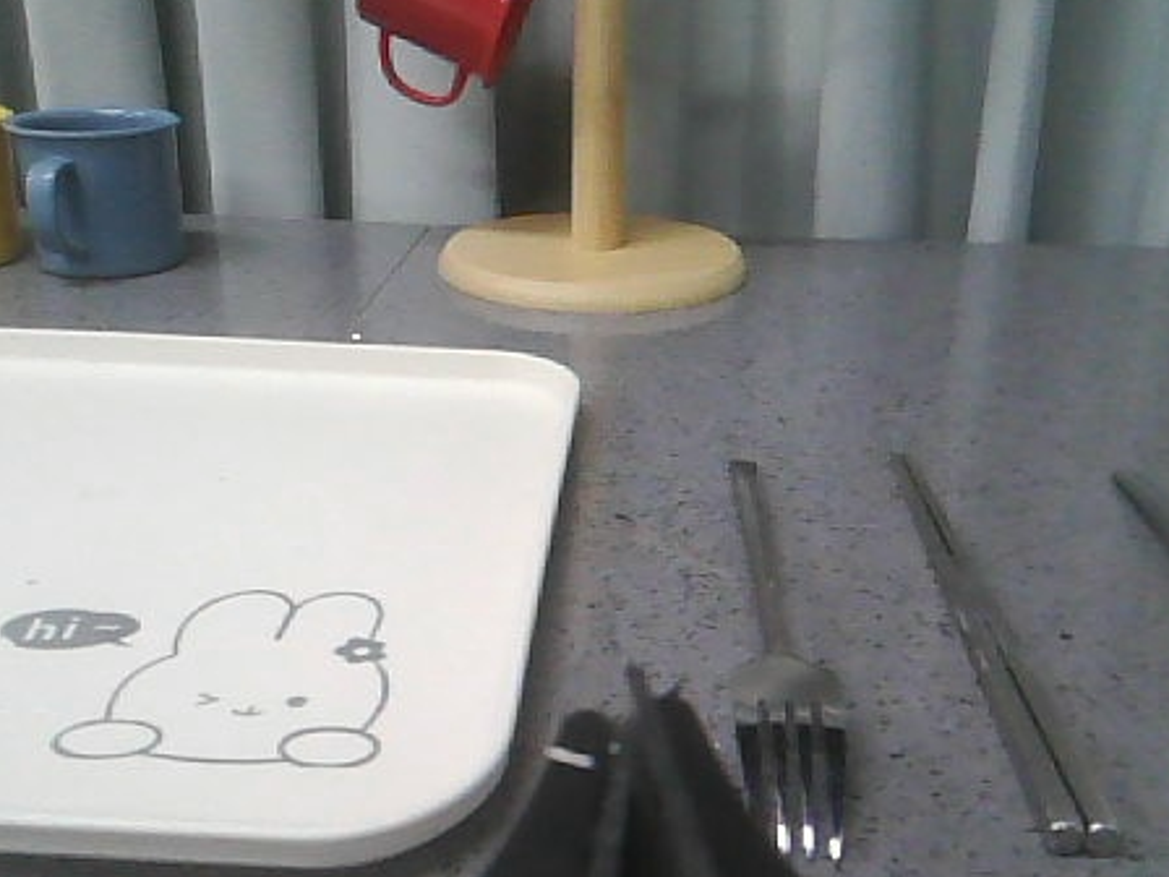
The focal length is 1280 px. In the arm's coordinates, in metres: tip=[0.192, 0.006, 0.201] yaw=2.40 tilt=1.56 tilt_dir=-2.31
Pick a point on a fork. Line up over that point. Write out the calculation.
Fork: pixel (781, 666)
Going straight down, the gripper lands: below the picture
Gap right in the picture ~ 0.036 m
Gap up in the picture ~ 0.159 m
Picture right, in the arm's axes = (cos(yaw), sin(yaw)) = (cos(2.40), sin(2.40)) = (-0.737, 0.675)
Picture up, in the arm's axes = (-sin(yaw), cos(yaw)) = (-0.675, -0.737)
Move = gap right * picture right + gap up * picture up = 0.036 * (-0.737, 0.675) + 0.159 * (-0.675, -0.737) = (-0.134, -0.093) m
Goal = tip + move = (0.192, 0.006) + (-0.134, -0.093) = (0.058, -0.087) m
Length of the move = sqrt((-0.134)**2 + (-0.093)**2) = 0.163 m
Already lined up (within 0.02 m)? 0.163 >= 0.02, so no
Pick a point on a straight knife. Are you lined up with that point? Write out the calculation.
Straight knife: pixel (1003, 653)
Going straight down, the gripper lands: below the picture
Gap right in the picture ~ 0.091 m
Gap up in the picture ~ 0.176 m
Picture right, in the arm's axes = (cos(yaw), sin(yaw)) = (cos(2.40), sin(2.40)) = (-0.737, 0.675)
Picture up, in the arm's axes = (-sin(yaw), cos(yaw)) = (-0.675, -0.737)
Move = gap right * picture right + gap up * picture up = 0.091 * (-0.737, 0.675) + 0.176 * (-0.675, -0.737) = (-0.186, -0.068) m
Goal = tip + move = (0.192, 0.006) + (-0.186, -0.068) = (0.006, -0.062) m
Length of the move = sqrt((-0.186)**2 + (-0.068)**2) = 0.198 m
Lined up (within 0.02 m)? 0.198 >= 0.02, so no
